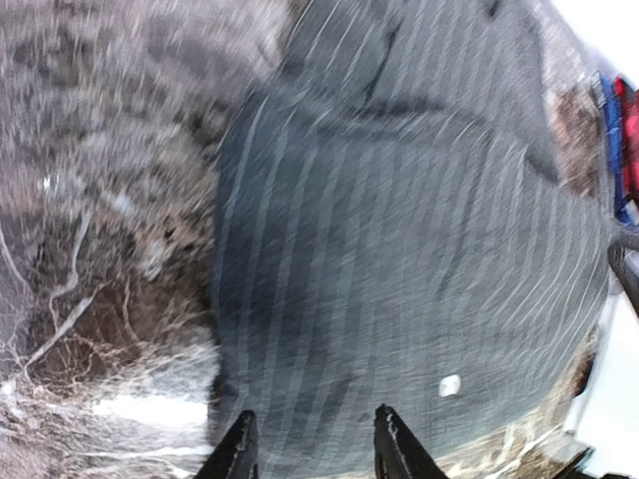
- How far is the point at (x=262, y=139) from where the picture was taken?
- About 14.6 cm from the camera.
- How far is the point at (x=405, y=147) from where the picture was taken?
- About 17.3 cm from the camera.
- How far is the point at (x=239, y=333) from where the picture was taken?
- About 14.7 cm from the camera.
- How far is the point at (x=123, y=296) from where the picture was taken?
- About 12.4 cm from the camera.
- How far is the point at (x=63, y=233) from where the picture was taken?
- About 11.2 cm from the camera.
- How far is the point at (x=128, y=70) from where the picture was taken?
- About 12.1 cm from the camera.
